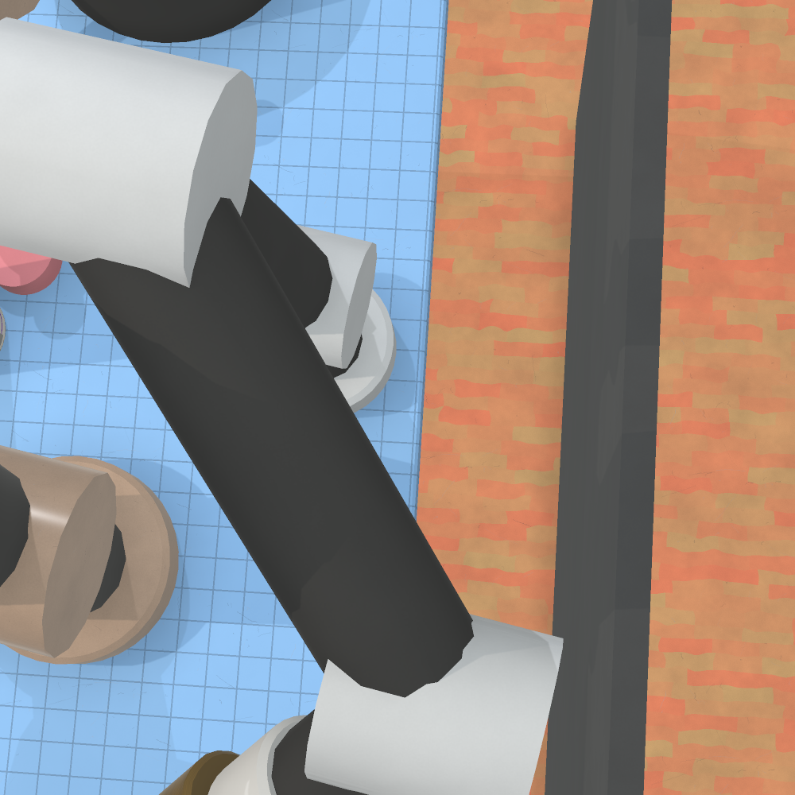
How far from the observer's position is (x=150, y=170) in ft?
1.494

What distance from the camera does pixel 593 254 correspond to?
1.331 m

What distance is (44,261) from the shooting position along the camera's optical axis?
1.018 metres

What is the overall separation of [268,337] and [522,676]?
15.2 centimetres

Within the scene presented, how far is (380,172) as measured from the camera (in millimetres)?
1038

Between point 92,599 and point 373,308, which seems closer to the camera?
point 92,599

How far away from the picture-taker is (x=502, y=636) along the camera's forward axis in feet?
1.802

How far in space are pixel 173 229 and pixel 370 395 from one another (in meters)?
0.534

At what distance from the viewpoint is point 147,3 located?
3.271 ft

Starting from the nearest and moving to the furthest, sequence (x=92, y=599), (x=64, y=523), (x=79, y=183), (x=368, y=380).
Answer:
(x=79, y=183) < (x=64, y=523) < (x=92, y=599) < (x=368, y=380)

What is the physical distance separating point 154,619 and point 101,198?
1.841ft

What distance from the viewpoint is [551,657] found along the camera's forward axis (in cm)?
54.3

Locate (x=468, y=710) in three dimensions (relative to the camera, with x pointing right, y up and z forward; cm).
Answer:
(2.5, -11.0, 52.8)

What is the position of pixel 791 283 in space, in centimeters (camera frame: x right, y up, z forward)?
(51.0, 14.8, 195.1)

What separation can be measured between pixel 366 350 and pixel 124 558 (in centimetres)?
20.5

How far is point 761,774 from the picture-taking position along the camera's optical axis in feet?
6.065

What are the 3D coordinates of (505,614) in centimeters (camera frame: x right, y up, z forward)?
(13.6, -27.4, 190.3)

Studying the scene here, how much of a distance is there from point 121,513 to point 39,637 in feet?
0.659

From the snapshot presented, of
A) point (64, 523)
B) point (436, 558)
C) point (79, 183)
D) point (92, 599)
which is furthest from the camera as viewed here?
point (92, 599)

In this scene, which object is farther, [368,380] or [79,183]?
[368,380]

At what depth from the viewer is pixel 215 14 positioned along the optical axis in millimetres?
1033

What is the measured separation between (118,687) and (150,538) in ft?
0.342
